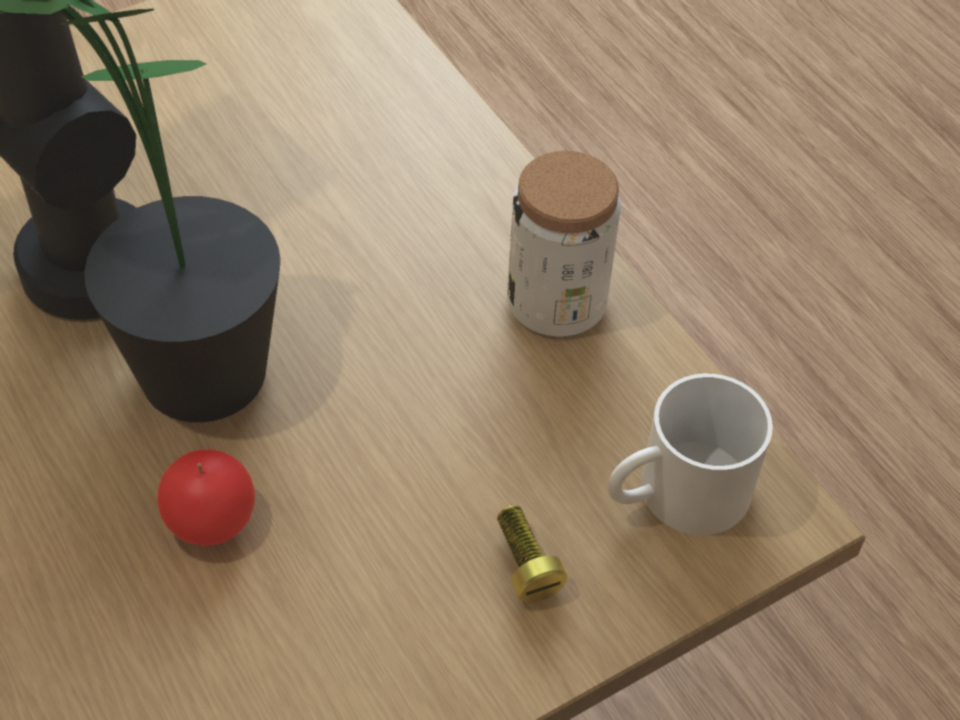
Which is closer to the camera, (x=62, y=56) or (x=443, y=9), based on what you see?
(x=62, y=56)

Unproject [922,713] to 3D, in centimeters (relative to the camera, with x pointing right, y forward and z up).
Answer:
(54.0, 184.9, -43.2)

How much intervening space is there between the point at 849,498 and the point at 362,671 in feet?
3.83

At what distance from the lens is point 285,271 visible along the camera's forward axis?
124.4cm

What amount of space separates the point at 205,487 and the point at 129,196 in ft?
1.17

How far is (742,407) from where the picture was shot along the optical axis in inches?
42.95

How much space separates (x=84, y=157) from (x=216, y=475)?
0.824 ft

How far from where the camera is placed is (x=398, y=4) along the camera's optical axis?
1.46 metres

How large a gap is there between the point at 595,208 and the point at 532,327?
0.13 m

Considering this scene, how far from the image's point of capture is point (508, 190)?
1.31 meters

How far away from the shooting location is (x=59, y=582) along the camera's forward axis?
1.06m

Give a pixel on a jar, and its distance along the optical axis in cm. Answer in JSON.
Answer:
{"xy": [562, 242], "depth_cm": 111.5}

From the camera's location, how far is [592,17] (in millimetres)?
2636

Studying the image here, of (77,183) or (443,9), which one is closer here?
(77,183)

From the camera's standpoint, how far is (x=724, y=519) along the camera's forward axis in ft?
3.57

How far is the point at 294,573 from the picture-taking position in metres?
1.07

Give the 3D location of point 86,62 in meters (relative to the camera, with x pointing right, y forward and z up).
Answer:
(-0.362, 1.393, 0.274)
